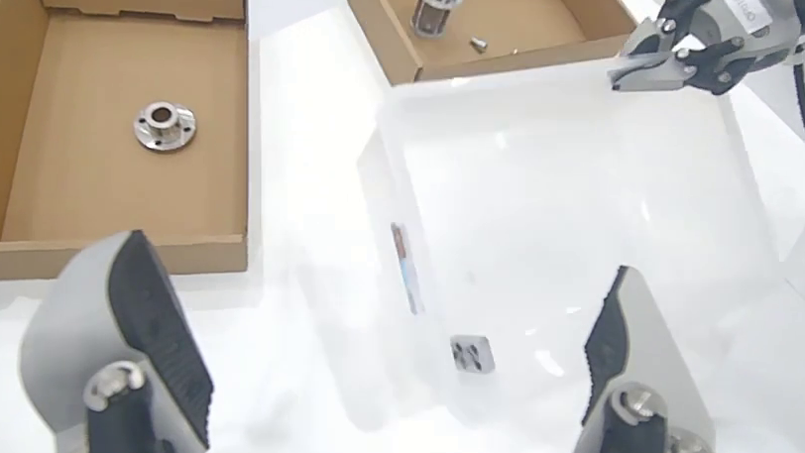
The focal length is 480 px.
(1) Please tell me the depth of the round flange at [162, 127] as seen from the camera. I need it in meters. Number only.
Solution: 0.442
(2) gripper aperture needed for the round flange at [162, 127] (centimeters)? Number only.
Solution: 5.8
